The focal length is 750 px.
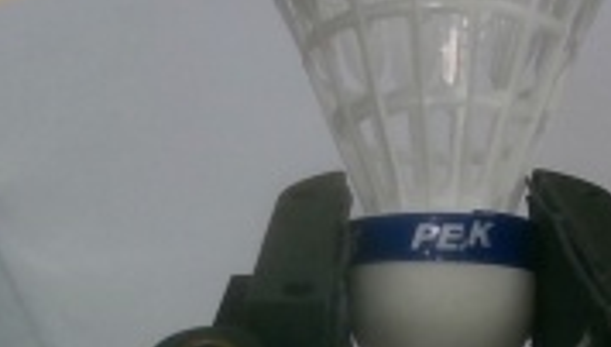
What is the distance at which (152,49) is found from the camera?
0.378 meters

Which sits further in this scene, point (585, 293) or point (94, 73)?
point (94, 73)

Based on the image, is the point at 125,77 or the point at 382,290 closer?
the point at 382,290

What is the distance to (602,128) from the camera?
41.4cm

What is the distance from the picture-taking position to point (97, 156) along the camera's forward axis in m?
0.346

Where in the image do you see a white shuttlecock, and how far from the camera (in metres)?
(437, 87), 0.091 metres

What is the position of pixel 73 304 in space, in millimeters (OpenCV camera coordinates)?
(-94, 54, 313)

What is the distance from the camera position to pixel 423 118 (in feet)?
0.302

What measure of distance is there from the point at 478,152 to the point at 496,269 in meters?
0.015

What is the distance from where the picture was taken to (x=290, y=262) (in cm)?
8.4

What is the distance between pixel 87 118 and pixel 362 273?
284 mm

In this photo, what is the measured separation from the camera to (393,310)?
9.1 cm

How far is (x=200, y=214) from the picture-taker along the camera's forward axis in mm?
342

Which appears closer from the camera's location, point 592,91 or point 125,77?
point 125,77

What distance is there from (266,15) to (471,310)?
0.331 metres

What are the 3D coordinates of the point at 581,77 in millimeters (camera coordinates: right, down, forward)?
(163, -57, 428)

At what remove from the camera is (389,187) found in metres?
0.095

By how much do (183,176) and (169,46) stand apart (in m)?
0.073
